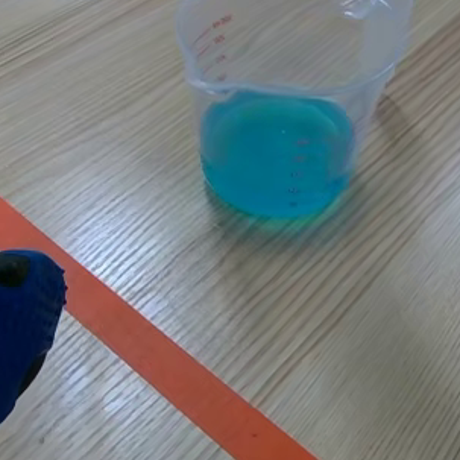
Of the blue liquid and the blue-liquid cup, which sits deeper in the scene? I think the blue-liquid cup.
Do you know how wide the blue liquid is? Close to 2.7 in.
